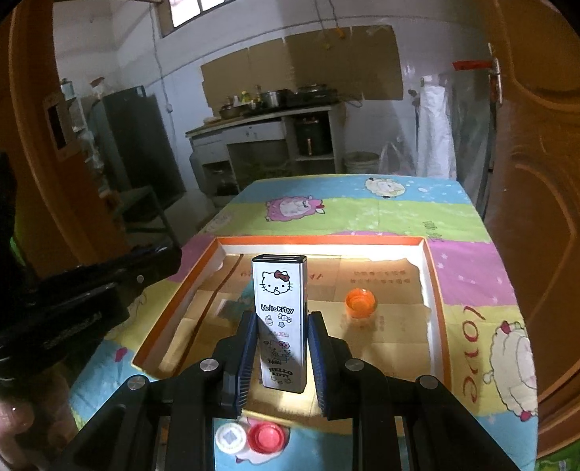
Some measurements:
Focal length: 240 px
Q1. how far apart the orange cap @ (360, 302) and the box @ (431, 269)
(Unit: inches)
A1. About 3.6 inches.

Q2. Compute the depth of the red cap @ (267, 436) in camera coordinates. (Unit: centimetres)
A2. About 14.7 centimetres.

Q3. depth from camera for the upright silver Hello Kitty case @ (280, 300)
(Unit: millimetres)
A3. About 110 millimetres.

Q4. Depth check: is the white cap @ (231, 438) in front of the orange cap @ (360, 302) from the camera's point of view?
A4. Yep.

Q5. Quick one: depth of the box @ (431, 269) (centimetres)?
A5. About 23.7 centimetres.

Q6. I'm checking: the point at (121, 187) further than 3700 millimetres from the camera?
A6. Nope.

